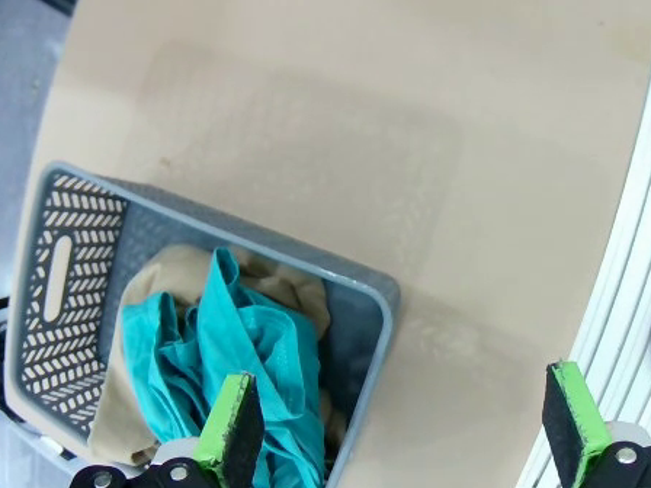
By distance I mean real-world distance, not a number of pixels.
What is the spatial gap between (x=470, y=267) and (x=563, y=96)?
0.166m

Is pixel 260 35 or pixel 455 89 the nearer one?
pixel 455 89

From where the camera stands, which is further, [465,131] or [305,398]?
[465,131]

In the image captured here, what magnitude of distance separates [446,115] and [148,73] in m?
0.298

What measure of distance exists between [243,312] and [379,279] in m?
0.113

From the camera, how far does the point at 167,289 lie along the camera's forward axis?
38.9 cm

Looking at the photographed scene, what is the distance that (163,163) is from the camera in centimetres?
49.7

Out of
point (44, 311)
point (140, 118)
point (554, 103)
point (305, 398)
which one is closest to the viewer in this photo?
point (305, 398)

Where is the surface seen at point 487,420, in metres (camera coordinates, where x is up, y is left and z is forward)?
(-0.158, -0.140, 0.434)

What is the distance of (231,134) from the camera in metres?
0.475

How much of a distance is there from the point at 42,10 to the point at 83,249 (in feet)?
5.127

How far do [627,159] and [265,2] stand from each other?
1.168 feet

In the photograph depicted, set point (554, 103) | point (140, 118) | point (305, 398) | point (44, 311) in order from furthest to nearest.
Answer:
point (140, 118) → point (44, 311) → point (554, 103) → point (305, 398)

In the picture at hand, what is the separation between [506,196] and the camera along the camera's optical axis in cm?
41.7

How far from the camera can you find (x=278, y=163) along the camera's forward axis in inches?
18.34

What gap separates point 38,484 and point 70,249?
1714 mm

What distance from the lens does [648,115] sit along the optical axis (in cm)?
50.4

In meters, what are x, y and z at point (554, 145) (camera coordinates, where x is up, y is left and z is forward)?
(0.080, -0.189, 0.402)

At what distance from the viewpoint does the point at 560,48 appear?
1.292ft

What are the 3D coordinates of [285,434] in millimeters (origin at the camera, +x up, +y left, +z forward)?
(-126, 28, 333)

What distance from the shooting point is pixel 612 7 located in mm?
377

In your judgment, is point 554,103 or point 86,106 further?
point 86,106

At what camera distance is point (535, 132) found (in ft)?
1.331
